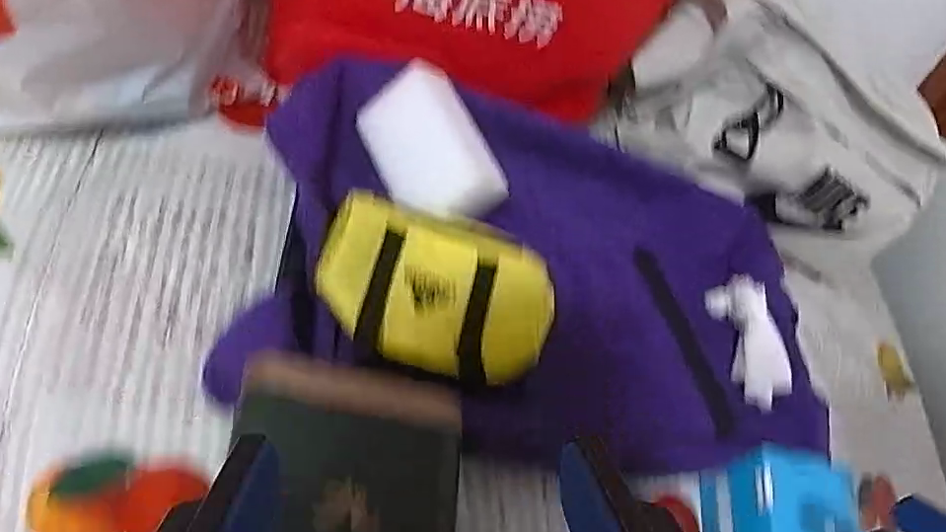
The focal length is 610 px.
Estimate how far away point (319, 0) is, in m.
0.31
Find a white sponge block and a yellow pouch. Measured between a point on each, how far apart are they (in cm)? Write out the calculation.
White sponge block: at (427, 148), depth ≈ 30.9 cm
Yellow pouch: at (432, 295), depth ≈ 28.3 cm
Offset across the image ≈ 7.6 cm
Depth offset = 30.9 − 28.3 = 2.6 cm
Distance = √(offset across the image² + depth offset²) = √(7.6² + 2.6²) = 8.0 cm
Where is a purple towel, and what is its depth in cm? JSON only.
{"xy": [635, 362], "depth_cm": 33.6}
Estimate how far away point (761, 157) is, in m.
0.38
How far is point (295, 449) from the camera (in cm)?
18.8
